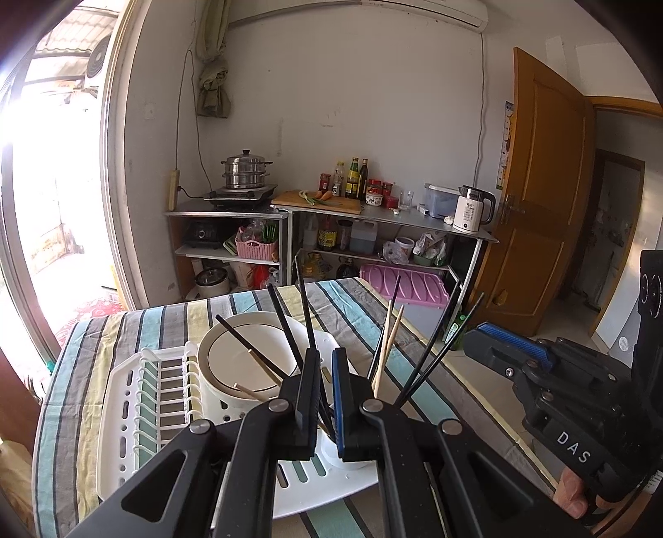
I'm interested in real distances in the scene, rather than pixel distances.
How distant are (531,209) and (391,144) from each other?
0.955 meters

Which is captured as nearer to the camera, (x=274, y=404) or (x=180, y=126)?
(x=274, y=404)

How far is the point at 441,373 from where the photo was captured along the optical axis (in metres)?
0.394

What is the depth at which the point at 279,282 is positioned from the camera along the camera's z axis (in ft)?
4.939

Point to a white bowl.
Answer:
(245,360)

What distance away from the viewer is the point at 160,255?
1241 mm

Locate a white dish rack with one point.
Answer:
[124,397]

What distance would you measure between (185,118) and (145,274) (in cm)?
94.3

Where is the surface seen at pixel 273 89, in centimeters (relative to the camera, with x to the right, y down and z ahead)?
(-35.5, -129.1, 123.1)

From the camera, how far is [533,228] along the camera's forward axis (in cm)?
115.1

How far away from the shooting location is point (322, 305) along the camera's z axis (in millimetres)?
541

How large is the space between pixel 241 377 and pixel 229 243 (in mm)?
1226

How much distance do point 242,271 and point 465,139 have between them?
1.732 m

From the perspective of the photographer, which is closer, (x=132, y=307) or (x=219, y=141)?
(x=132, y=307)

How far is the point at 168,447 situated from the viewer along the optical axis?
0.177ft

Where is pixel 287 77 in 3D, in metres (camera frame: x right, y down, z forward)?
(-0.260, -1.359, 1.187)

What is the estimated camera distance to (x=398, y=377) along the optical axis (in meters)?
0.387

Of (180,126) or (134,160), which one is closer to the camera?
(134,160)

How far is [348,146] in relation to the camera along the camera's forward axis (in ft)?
4.620
